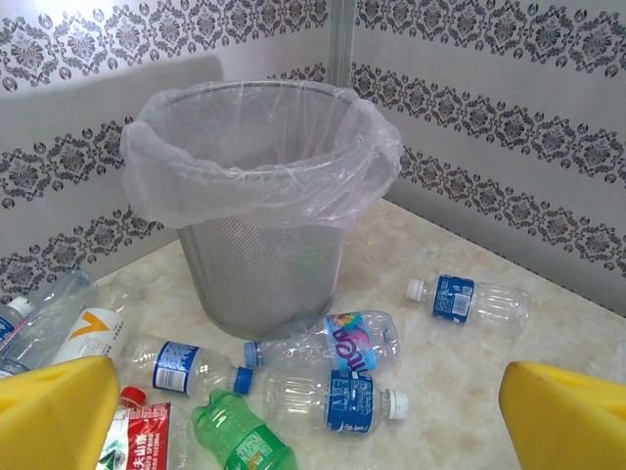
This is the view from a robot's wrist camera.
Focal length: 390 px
Sweeping a ruler's edge top-to-bottom across the picture, which object does it meet first, the blue-labelled bottle at (337, 399) or the loose liner at (260, 186)?
Options: the loose liner | the blue-labelled bottle
the loose liner
Would shifting the green bottle at (240, 436) to the right, in the camera's view, reduce its clearance from the blue-labelled bottle at (337, 399)?
Options: no | yes
yes
In the camera image, which way should you move to go from the green bottle at (240, 436) toward the blue-labelled bottle at (337, 399), right or left?
Options: right | left
right
